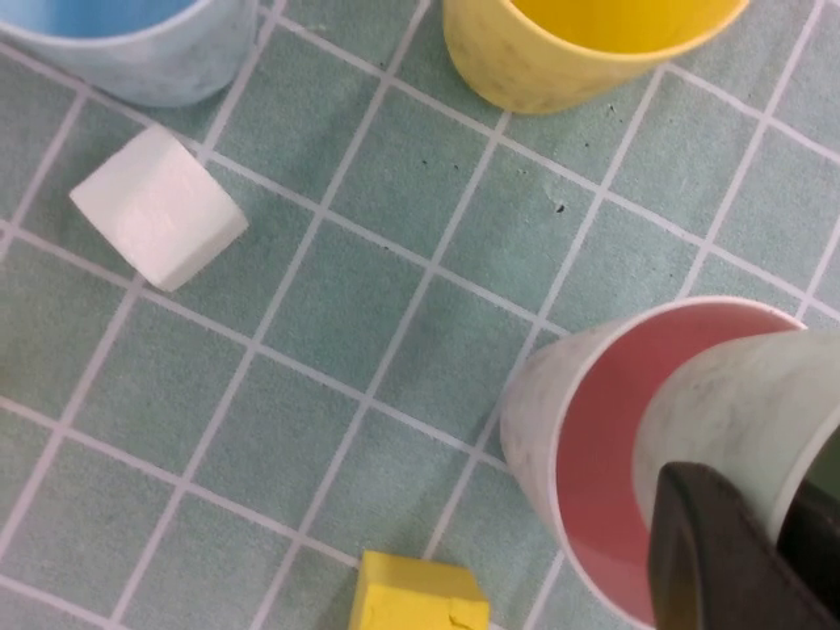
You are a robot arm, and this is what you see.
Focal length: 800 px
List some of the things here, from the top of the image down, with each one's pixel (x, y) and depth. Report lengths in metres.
- blue cup: [145, 53], 0.199 m
- white cube: [152, 201], 0.233 m
- yellow cube: [391, 592], 0.230 m

